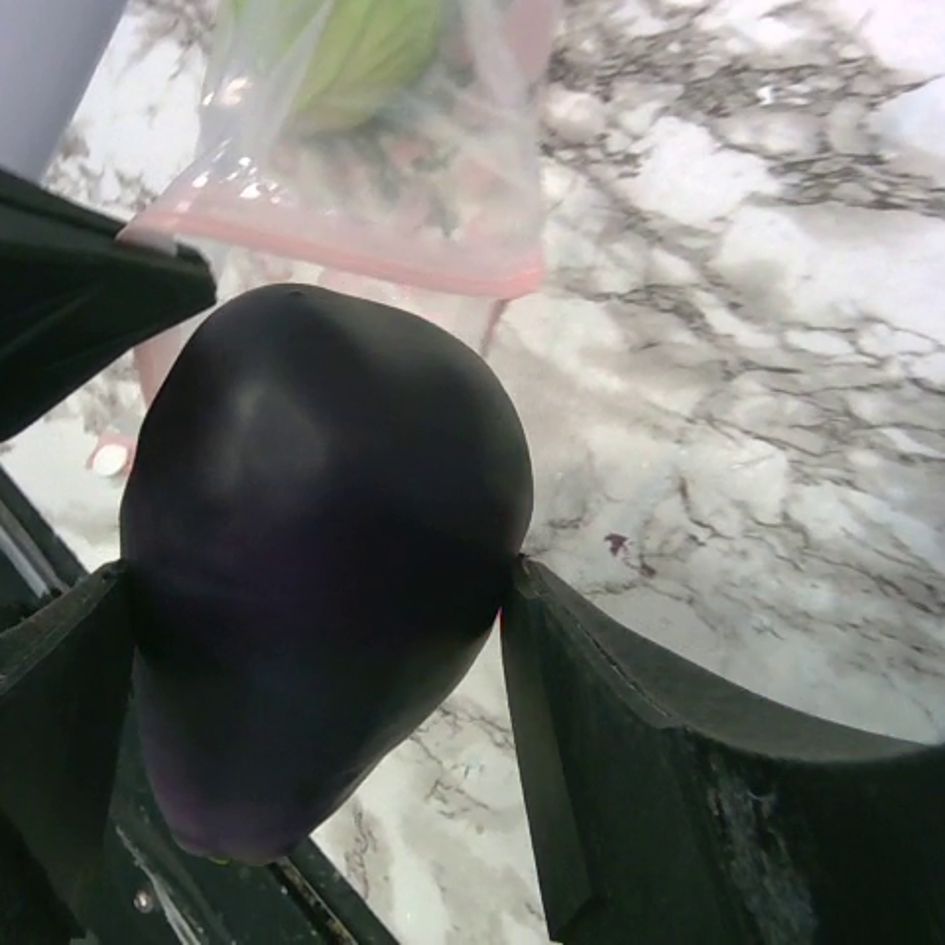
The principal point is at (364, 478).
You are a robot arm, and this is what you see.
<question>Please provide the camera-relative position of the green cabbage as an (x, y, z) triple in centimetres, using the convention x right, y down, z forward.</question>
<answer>[0.7, -21.9, 38.7]</answer>
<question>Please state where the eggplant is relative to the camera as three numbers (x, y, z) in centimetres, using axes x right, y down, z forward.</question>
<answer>[-0.5, 0.3, 11.6]</answer>
